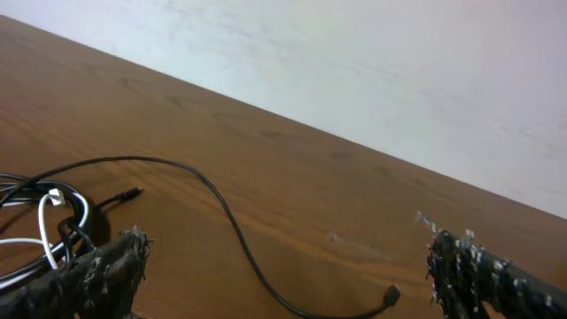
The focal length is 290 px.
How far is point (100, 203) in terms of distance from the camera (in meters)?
0.302

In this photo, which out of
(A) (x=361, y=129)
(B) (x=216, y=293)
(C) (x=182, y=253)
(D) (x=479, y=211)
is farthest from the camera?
(A) (x=361, y=129)

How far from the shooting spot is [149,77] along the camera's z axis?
24.18 inches

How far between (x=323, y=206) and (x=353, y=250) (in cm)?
7.7

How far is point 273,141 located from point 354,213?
0.197 m

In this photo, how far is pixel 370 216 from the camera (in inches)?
16.11

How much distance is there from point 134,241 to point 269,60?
54.2 cm

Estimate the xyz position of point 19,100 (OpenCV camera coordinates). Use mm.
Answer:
(-387, -85, 422)

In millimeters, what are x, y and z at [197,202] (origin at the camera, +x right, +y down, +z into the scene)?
(-100, 53, 343)

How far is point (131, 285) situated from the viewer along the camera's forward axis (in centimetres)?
9.1

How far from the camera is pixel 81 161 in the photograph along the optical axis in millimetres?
347

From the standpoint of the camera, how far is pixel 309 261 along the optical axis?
313 mm

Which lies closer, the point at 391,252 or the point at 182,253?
the point at 182,253

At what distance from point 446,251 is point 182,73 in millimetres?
664

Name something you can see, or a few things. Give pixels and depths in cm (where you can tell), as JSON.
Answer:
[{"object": "black cable", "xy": [235, 225]}, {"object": "coil", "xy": [47, 224], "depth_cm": 26.8}]

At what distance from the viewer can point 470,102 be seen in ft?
1.729

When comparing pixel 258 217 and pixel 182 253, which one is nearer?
pixel 182 253

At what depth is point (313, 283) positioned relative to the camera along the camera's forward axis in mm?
290
